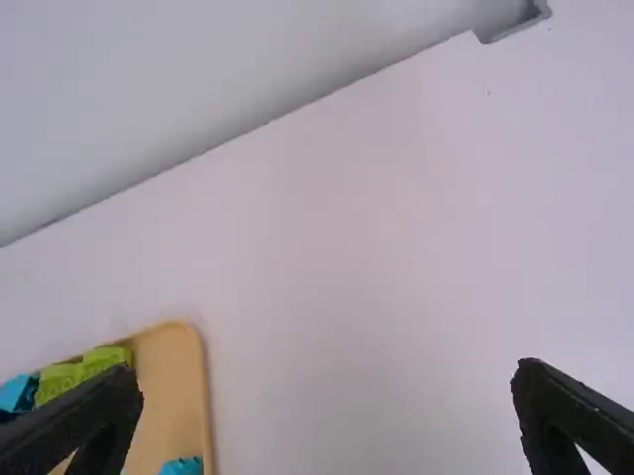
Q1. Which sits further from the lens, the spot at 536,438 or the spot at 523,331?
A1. spot at 523,331

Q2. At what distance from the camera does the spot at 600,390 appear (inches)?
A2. 9.0

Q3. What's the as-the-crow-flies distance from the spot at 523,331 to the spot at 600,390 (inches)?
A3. 2.0

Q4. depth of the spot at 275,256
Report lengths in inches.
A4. 13.7

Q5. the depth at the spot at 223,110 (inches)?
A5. 16.7

